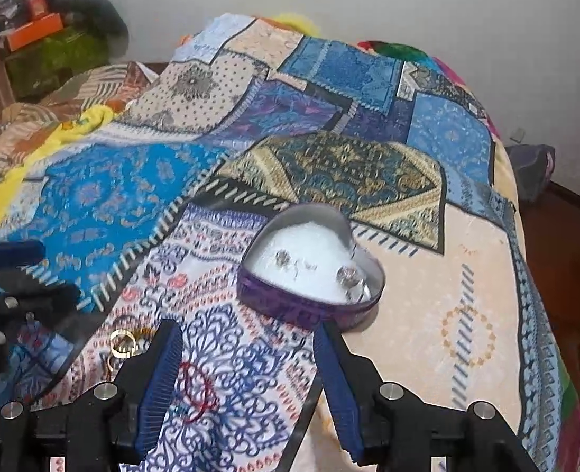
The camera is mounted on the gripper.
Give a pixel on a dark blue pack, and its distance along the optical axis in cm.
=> No dark blue pack in this image
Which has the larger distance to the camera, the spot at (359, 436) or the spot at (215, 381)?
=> The spot at (215, 381)
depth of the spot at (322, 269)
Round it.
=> 24 centimeters
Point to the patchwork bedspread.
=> (128, 195)
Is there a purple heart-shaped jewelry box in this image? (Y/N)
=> Y
